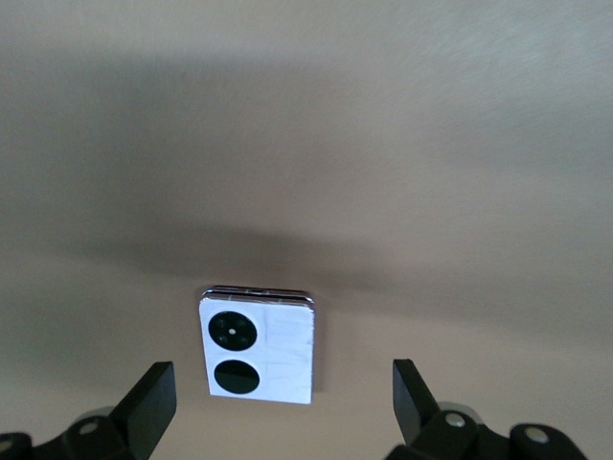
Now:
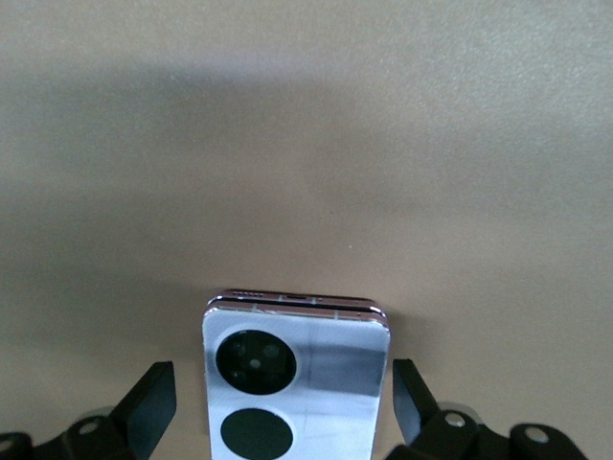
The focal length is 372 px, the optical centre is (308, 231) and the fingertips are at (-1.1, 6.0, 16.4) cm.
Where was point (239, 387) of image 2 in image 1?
[224, 346]
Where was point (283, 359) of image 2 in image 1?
[248, 329]
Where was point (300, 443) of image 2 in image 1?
[264, 382]
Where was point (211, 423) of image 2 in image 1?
[208, 369]
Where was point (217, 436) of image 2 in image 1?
[212, 378]
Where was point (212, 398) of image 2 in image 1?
[207, 353]
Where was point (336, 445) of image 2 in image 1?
[287, 383]
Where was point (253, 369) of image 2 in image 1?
[231, 335]
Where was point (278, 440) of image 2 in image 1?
[250, 380]
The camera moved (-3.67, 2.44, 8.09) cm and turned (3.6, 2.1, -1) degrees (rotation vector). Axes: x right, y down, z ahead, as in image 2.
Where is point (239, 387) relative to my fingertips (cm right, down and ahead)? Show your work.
Same point in image 1: (224, 346)
Lens distortion: small
With the camera's turn undone = (224, 346) rotated by (-3.6, -2.1, 1) degrees = (205, 372)
Disparity in x = 205 - 239 = -34 px
Pixels from centre = 205 - 308 = -103 px
Depth = (focal length * move right - pixels from centre * move ahead) / disparity = (372 * (-3.67) - (-103) * 8.09) / (-34) = (-1365.24 - (-833.27)) / (-34) = -531.97 / (-34) = 15.6 cm
Right of the camera = (x - centre x) * depth / focal length = (239 - 308) * 15.6 / 372 = -2.9 cm
Down from the camera = (y - centre y) * depth / focal length = (387 - 231) * 15.6 / 372 = 6.5 cm
From the fingertips = (right, down, depth) - fingertips = (-2.9, 6.5, 15.6) - (-1.1, 6.0, 16.4) = (-1.8, 0.5, -0.8) cm
Between the fingers? yes
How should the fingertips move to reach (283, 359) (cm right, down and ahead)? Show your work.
Same point in image 1: (248, 329)
Lens distortion: small
With the camera's turn undone = (248, 329) rotated by (-3.6, -2.1, 1) degrees = (231, 354)
Disparity in x = 231 - 283 = -52 px
Pixels from centre = 231 - 308 = -77 px
Depth = (focal length * move right - pixels from centre * move ahead) / disparity = (372 * (-3.67) - (-77) * 8.09) / (-52) = (-1365.24 - (-622.93)) / (-52) = -742.31 / (-52) = 14.3 cm
Right of the camera = (x - centre x) * depth / focal length = (283 - 308) * 14.3 / 372 = -1.0 cm
Down from the camera = (y - centre y) * depth / focal length = (359 - 231) * 14.3 / 372 = 4.9 cm
From the fingertips = (right, down, depth) - fingertips = (-1.0, 4.9, 14.3) - (-1.1, 6.0, 16.4) = (0.1, -1.1, -2.1) cm
Between the fingers? maybe
